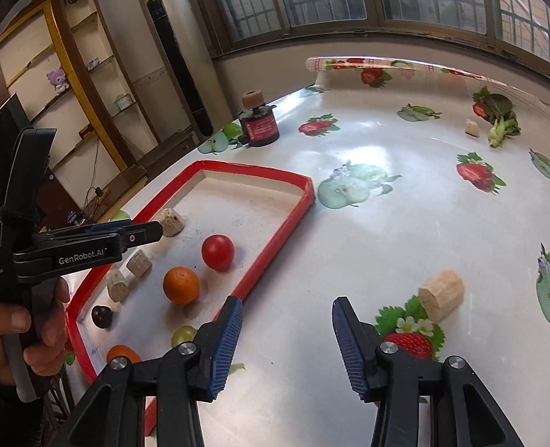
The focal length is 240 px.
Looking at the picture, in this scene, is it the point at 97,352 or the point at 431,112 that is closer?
the point at 97,352

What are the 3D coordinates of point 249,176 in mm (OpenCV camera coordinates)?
(-33, -59, 303)

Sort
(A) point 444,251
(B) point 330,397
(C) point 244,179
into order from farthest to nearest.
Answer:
(C) point 244,179 → (A) point 444,251 → (B) point 330,397

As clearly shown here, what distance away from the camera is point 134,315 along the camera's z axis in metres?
0.215

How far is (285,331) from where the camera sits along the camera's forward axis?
172mm

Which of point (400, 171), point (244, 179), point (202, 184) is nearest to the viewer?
point (400, 171)

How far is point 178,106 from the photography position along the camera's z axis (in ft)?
6.161

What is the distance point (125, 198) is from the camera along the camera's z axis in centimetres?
153.6

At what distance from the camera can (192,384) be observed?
0.200 feet

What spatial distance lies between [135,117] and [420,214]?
7.062ft

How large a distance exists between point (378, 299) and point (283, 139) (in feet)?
0.992

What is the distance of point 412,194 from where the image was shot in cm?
23.1

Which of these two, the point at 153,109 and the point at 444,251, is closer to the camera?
the point at 444,251

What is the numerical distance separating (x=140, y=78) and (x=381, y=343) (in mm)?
2302

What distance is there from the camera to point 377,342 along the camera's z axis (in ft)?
0.252

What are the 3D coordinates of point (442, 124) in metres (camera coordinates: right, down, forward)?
(0.287, -0.180, 0.320)

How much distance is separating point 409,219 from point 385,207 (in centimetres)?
3.0

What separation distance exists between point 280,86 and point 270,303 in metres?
1.764

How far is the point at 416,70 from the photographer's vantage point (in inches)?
14.85

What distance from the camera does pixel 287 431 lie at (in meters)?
0.118

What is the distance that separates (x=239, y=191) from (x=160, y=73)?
2082 mm

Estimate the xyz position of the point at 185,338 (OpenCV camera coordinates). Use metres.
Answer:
(-0.071, 0.088, 0.163)

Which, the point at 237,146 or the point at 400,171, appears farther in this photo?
the point at 237,146
